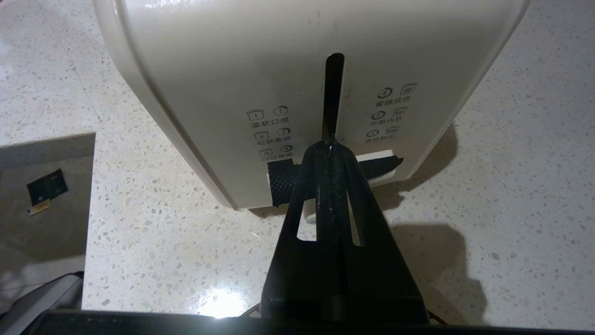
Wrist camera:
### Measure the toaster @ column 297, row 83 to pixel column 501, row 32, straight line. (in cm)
6.0 cm

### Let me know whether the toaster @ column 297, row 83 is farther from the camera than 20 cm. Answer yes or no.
No

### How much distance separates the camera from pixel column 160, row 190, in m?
0.226 m

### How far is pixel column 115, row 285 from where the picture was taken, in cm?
20.3 cm

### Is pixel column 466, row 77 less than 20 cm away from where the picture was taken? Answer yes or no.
Yes

